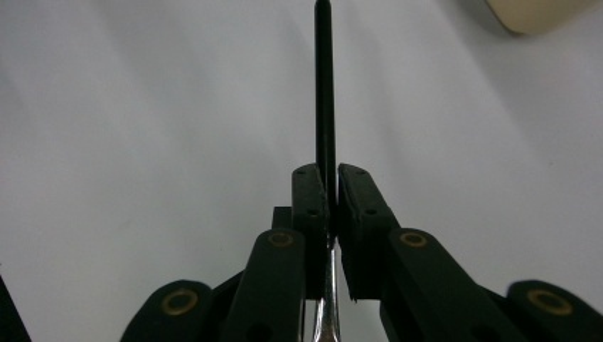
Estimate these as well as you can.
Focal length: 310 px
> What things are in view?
A black gripper, a slim black and shiny metal object, a pale surface and part of a beige object are in view.
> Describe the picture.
A black two-fingered gripper holds a slim object with a black end and a shiny metal part above a pale surface, with a beige object partly visible in the top right corner.
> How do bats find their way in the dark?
Many bats use echolocation, making calls and listening for the echoes.
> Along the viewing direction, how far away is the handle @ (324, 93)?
9.8 centimeters
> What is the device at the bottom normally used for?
Grasping and holding things
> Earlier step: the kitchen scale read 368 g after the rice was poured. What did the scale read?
368 g
